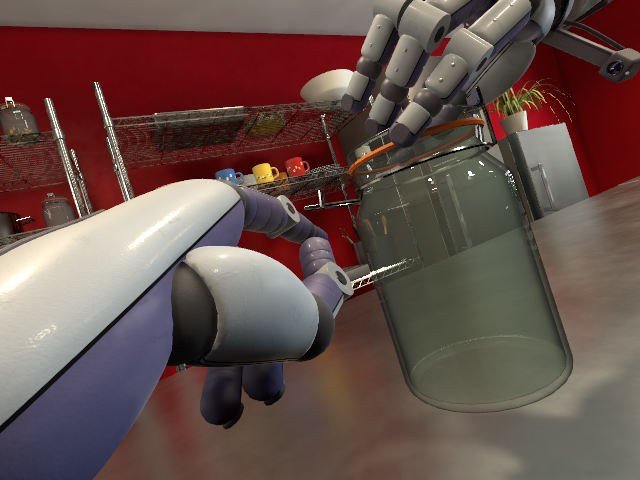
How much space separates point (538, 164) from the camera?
207.3cm

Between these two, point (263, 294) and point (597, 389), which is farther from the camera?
point (597, 389)

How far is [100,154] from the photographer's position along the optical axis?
1.670m

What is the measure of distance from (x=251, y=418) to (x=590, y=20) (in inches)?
190.75

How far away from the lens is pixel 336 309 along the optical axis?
0.137m

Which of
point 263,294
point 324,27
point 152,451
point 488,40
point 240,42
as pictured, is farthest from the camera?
point 324,27

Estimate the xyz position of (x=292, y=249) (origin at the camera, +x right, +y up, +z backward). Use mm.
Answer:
(-163, -56, -2047)

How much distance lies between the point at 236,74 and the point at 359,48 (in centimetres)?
100.6

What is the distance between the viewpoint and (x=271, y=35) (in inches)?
86.88

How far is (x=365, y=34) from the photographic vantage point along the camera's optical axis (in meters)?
2.558

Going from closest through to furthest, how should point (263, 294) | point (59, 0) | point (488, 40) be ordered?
1. point (263, 294)
2. point (488, 40)
3. point (59, 0)

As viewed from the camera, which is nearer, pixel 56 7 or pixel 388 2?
pixel 388 2

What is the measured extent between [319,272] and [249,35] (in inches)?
94.30

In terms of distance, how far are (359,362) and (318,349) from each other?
21.0cm

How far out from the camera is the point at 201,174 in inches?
73.75

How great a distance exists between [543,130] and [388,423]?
262.1 cm

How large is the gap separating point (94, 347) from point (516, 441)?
178 millimetres

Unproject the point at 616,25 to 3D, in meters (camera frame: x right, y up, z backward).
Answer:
(2.849, 2.061, -3.324)

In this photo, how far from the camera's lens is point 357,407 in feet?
0.762

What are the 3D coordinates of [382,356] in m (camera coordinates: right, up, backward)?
(0.056, -0.104, -0.308)

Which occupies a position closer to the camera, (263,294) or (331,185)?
(263,294)

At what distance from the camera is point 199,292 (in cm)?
7.9

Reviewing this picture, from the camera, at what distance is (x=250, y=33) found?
7.023 feet
